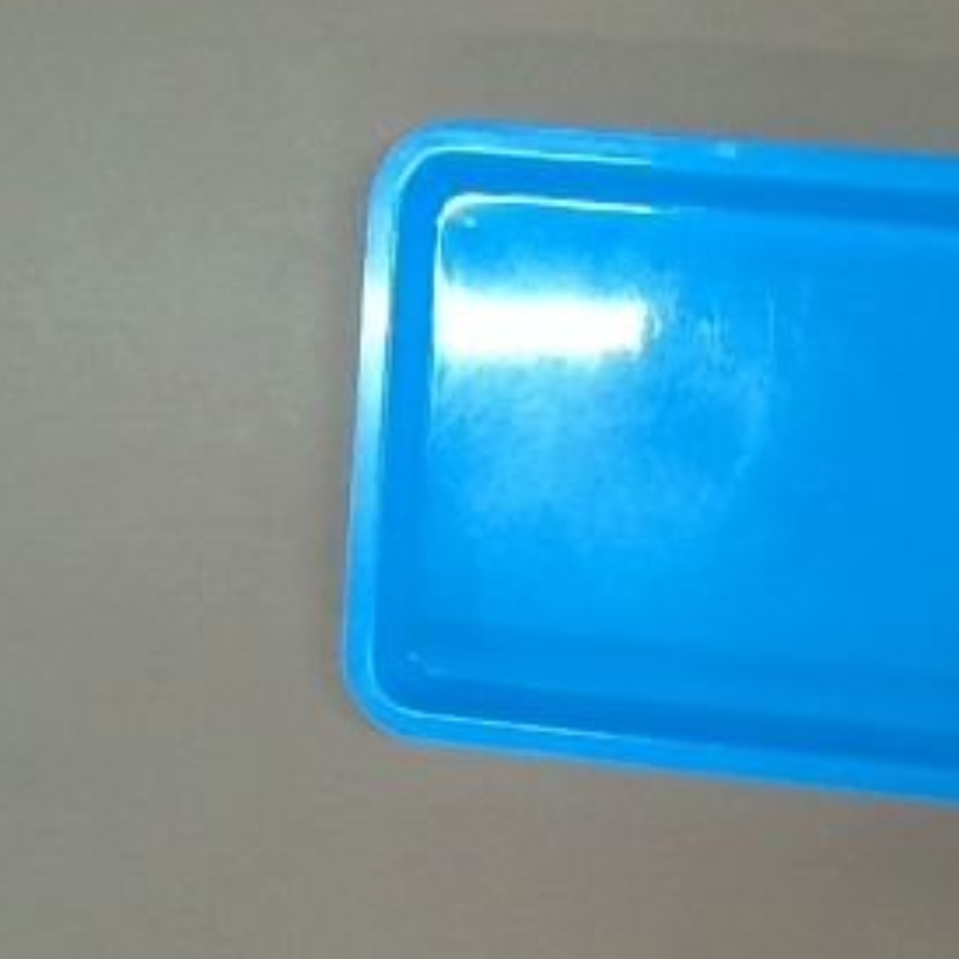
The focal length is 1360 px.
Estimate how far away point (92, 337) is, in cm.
61.7
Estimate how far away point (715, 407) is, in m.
0.60
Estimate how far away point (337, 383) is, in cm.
61.0
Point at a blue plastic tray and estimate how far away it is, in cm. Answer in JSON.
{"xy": [757, 439], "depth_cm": 59.7}
